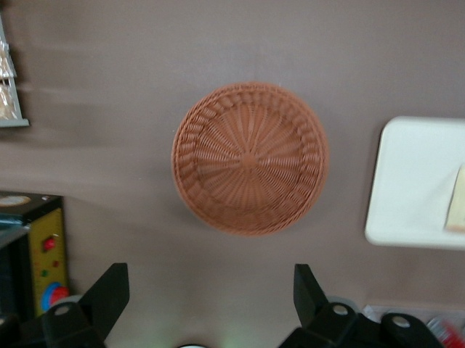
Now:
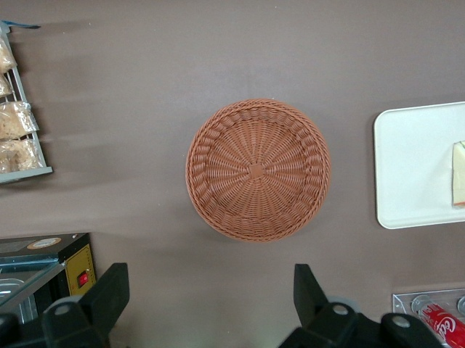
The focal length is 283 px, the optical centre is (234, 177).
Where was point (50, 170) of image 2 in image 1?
[26, 123]
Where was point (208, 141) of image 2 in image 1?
[201, 119]
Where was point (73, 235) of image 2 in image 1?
[44, 197]
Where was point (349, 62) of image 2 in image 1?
[369, 59]
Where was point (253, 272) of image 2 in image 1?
[228, 263]
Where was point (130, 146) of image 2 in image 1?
[117, 111]
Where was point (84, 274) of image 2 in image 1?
[51, 239]
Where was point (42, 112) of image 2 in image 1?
[23, 57]
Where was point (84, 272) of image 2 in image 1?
[51, 237]
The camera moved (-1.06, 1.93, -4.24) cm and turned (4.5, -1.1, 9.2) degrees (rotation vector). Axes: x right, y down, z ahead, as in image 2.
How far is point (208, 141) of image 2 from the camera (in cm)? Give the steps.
In image 1: (201, 119)
Lens distortion: small
Without the rotation = (201, 119) rotated by (-4.5, 1.1, -9.2) degrees = (200, 147)
Shift in x = 200 - 208 = -8 px, too small to triangulate
Depth ~ 58.7 cm
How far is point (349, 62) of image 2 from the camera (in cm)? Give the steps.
In image 1: (369, 59)
Lens distortion: small
Without the rotation = (369, 59) rotated by (-4.5, 1.1, -9.2) degrees = (353, 64)
Shift in x = 353 - 349 = 4 px, too small to triangulate
Depth ~ 58.9 cm
